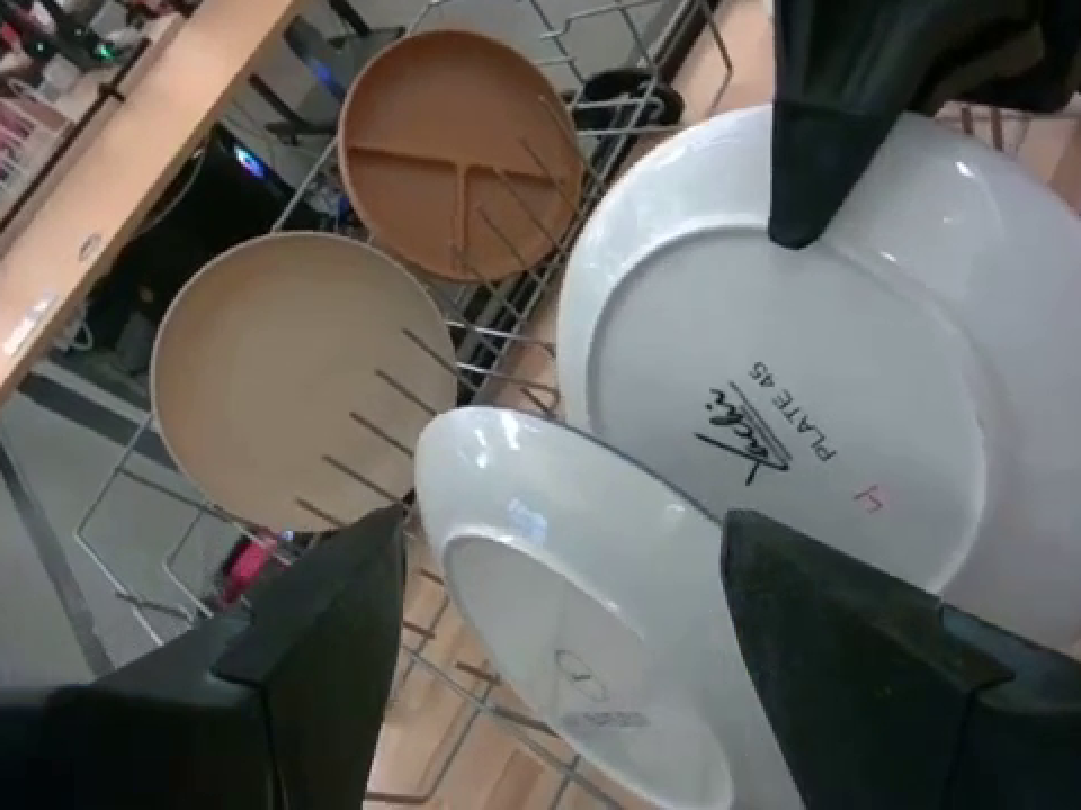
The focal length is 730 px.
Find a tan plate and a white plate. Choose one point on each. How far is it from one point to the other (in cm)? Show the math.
Tan plate: at (291, 316), depth ≈ 48.0 cm
White plate: at (890, 385), depth ≈ 19.4 cm
Difference across the image ≈ 24.8 cm
Depth difference = 48.0 − 19.4 = 28.6 cm
Straight-line distance = √(difference across the image² + depth difference²) = √(24.8² + 28.6²) = 37.9 cm
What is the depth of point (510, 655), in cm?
28.9
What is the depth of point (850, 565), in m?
0.09
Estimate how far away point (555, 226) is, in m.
0.55
